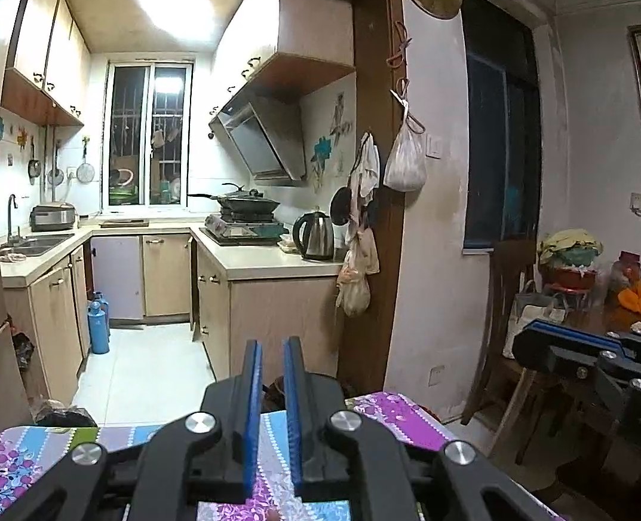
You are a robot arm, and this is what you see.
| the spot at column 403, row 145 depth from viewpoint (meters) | 1.2 |
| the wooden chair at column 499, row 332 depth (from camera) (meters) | 1.6 |
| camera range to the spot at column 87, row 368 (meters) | 1.9 |
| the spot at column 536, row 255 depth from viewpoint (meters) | 1.8 |
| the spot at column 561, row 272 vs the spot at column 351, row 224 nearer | spot at column 351, row 224 |
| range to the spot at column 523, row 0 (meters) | 1.5 |
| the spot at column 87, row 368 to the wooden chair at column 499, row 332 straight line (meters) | 2.3 |
